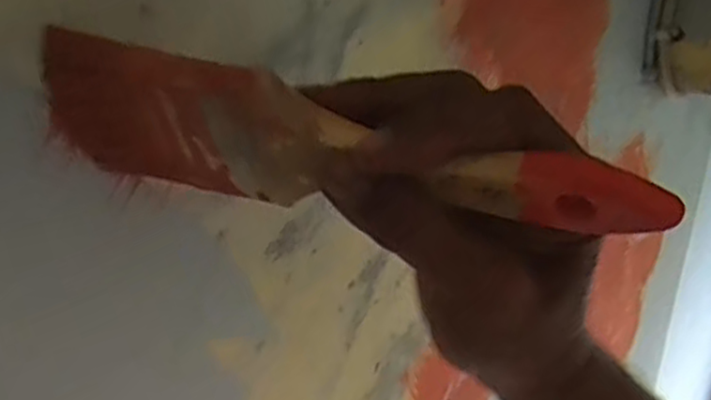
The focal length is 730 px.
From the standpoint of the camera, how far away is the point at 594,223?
22.3 centimetres

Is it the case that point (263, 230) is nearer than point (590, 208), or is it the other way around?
point (590, 208)

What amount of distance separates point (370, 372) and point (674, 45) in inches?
13.63

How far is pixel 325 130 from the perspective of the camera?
0.770ft

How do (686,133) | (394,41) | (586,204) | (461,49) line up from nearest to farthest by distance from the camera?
1. (586,204)
2. (394,41)
3. (461,49)
4. (686,133)

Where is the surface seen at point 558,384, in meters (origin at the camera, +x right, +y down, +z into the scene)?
(0.075, 0.069, 0.271)

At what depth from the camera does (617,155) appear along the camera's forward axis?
0.61m

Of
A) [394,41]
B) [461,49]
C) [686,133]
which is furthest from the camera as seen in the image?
[686,133]

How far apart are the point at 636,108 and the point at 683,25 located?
0.08 m

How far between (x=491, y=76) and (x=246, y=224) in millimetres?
187

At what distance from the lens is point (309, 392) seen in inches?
16.76

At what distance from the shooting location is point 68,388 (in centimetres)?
32.8

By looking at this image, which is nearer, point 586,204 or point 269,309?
point 586,204

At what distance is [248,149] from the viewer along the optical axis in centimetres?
25.4

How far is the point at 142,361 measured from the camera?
339 mm

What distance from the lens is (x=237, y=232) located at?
1.121ft

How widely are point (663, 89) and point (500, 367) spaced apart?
16.33 inches

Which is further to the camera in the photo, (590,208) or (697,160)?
(697,160)

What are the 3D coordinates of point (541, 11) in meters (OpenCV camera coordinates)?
(0.116, -0.117, 0.455)

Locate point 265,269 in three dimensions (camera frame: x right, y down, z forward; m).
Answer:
(-0.045, 0.035, 0.366)

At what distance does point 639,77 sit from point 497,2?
215 mm

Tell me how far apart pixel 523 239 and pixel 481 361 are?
0.06 m

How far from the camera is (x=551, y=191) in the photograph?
0.729 ft
